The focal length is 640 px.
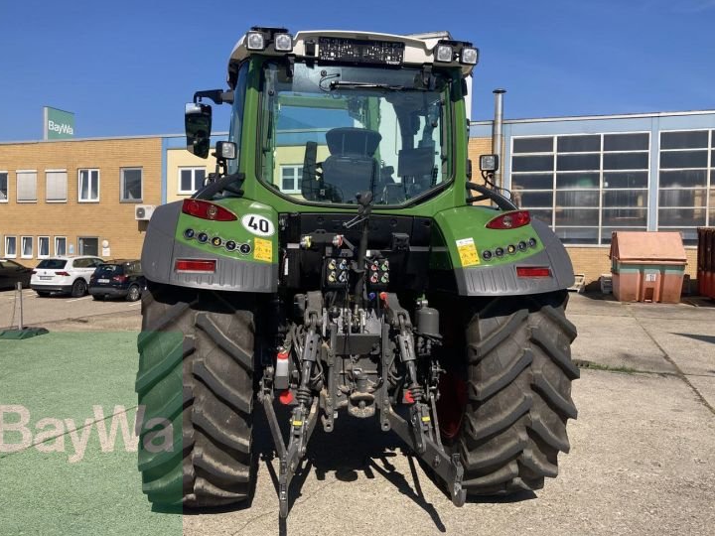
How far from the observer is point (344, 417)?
610cm

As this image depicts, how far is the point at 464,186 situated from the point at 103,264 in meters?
20.6

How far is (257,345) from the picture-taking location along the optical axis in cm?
423

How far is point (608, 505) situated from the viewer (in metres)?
4.12

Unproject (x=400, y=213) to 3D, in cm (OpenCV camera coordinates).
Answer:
(29, -37, 439)

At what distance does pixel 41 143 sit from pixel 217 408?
32363mm

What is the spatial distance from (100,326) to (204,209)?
11447mm

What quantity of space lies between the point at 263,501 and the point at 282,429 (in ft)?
5.20

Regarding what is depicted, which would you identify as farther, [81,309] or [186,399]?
[81,309]

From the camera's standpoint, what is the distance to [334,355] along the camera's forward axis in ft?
12.7

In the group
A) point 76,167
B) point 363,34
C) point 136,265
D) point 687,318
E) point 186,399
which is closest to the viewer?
point 186,399

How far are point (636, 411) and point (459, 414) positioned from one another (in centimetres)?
334

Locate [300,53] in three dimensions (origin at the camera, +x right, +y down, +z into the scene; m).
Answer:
(-0.39, -1.46, 4.37)

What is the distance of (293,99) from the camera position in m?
4.44

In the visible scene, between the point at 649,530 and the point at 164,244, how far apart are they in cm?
326

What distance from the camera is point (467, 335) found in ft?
12.8

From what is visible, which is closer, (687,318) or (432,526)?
(432,526)

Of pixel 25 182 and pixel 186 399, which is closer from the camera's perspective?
pixel 186 399

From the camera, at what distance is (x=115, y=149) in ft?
99.2

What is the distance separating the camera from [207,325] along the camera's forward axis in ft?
11.9

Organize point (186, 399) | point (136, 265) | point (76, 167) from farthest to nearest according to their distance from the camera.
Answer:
point (76, 167) > point (136, 265) > point (186, 399)

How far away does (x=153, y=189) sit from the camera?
29.6 meters

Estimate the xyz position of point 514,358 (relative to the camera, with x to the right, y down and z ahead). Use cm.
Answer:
(93, 54, 381)
